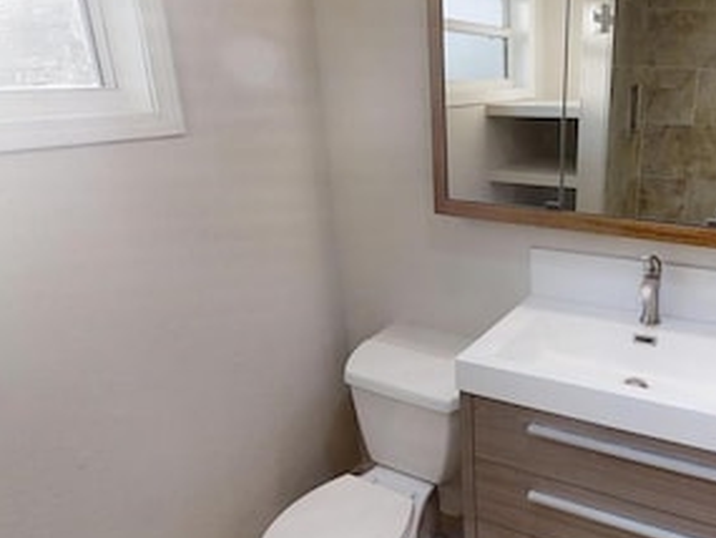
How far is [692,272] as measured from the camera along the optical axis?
4.23 feet

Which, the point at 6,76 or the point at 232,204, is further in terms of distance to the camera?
the point at 232,204

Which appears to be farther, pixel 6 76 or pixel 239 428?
pixel 239 428

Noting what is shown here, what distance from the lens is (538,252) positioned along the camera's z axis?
5.07ft

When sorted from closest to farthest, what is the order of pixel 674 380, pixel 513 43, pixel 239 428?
pixel 674 380
pixel 513 43
pixel 239 428

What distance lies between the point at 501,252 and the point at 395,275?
381 mm

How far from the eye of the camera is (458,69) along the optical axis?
155cm

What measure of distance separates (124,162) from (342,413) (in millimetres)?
1060

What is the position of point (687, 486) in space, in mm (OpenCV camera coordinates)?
(633, 422, 1007)

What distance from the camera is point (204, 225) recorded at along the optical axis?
5.30 ft

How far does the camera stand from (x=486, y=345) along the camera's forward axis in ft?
4.39

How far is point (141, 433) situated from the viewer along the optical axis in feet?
5.16

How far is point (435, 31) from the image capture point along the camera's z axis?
5.01 ft

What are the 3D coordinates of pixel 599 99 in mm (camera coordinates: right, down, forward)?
(602, -424, 1340)

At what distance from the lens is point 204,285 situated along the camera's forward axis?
1.64 meters

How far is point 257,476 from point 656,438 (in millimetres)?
1192

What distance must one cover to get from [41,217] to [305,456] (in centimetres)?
103

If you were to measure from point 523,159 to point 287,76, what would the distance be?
0.70 metres

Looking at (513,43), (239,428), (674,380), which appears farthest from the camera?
(239,428)

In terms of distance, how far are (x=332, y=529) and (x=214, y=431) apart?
0.42 meters

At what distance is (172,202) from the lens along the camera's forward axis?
1.54m

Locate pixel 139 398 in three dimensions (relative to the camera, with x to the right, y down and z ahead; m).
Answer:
(-0.47, 0.30, 1.56)
